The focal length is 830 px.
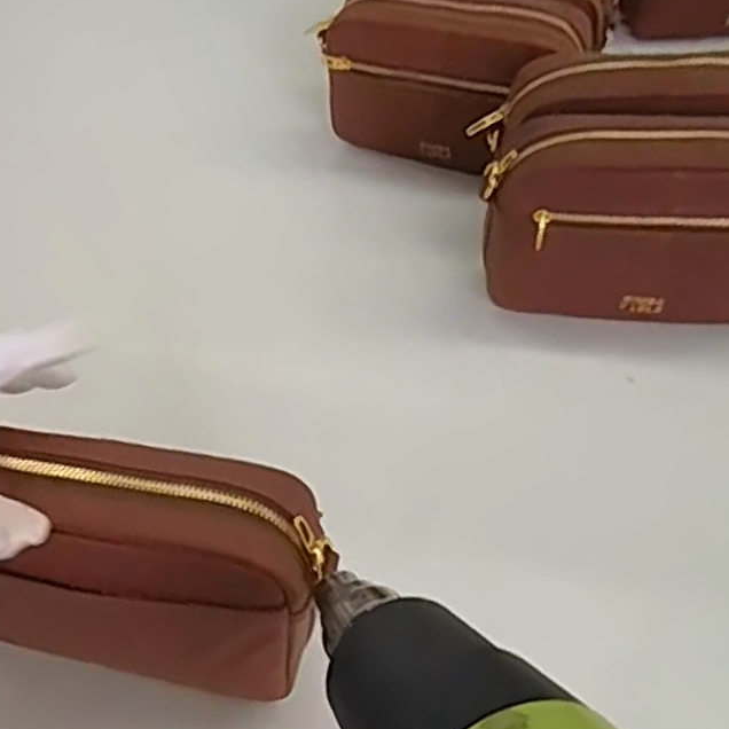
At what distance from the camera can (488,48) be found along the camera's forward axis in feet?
1.998

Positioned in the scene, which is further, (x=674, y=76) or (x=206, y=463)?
(x=674, y=76)

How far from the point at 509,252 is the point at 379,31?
20.4 cm

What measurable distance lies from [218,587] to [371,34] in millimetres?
450

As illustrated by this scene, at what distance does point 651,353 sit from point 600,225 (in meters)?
0.095

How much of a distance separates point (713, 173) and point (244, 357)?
1.004ft

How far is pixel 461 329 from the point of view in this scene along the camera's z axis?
23.11 inches

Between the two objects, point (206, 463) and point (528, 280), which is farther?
point (528, 280)

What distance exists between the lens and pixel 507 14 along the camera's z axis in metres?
0.618

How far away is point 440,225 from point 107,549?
0.408 metres

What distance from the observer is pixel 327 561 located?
35.3 cm

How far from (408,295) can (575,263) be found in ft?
0.394

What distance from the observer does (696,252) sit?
53.5 centimetres

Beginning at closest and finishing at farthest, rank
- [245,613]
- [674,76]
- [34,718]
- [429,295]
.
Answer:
1. [245,613]
2. [34,718]
3. [674,76]
4. [429,295]

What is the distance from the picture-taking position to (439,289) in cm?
60.9

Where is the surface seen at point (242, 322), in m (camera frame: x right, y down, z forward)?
(-0.092, -0.030, 0.612)

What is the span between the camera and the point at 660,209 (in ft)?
1.699

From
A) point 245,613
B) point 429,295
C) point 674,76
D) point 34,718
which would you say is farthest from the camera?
point 429,295

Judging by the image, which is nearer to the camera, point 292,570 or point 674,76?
point 292,570

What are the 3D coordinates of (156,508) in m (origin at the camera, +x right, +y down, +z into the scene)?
(-0.087, 0.060, 0.334)

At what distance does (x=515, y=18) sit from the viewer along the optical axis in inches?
24.14

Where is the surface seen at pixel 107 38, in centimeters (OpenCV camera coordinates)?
(-27.8, -34.7, 88.8)

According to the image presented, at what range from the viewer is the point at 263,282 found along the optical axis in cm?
64.2
